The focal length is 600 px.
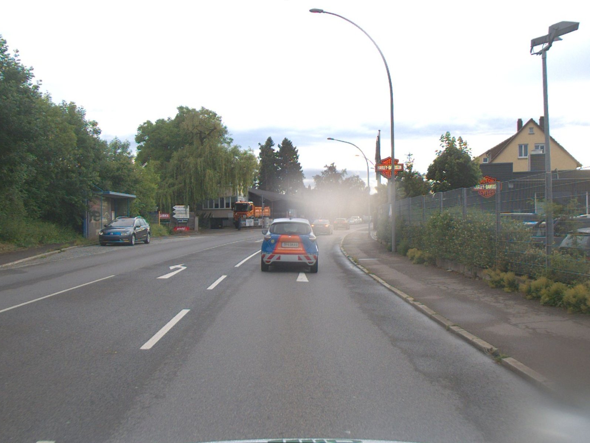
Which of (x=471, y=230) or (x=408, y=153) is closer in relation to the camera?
(x=471, y=230)

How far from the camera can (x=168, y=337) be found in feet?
24.7

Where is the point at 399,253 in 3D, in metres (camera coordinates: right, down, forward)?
(4.14, 1.22, 23.61)

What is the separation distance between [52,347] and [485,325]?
18.5 ft

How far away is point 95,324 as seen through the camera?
8362 mm

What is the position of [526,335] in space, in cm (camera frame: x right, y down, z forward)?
(291, 137, 756)

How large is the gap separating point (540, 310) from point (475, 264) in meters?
5.54

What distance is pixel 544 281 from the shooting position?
33.9ft

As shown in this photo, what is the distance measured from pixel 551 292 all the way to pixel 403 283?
417 cm

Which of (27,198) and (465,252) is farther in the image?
(27,198)

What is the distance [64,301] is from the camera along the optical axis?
1075 centimetres

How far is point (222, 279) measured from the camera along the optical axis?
14693 millimetres

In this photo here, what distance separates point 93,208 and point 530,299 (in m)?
31.0

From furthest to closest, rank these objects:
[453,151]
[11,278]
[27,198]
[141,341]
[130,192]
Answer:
[130,192]
[27,198]
[453,151]
[11,278]
[141,341]

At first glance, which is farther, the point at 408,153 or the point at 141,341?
the point at 408,153

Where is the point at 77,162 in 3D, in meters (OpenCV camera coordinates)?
(-12.62, -3.25, 34.23)

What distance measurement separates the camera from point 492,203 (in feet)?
45.4

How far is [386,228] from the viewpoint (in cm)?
3027

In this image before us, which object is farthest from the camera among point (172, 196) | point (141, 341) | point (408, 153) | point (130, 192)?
point (408, 153)

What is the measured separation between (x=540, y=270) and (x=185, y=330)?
268 inches

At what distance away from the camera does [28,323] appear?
851 cm

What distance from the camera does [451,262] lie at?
16817 mm

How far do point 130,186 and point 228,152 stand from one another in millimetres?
29542
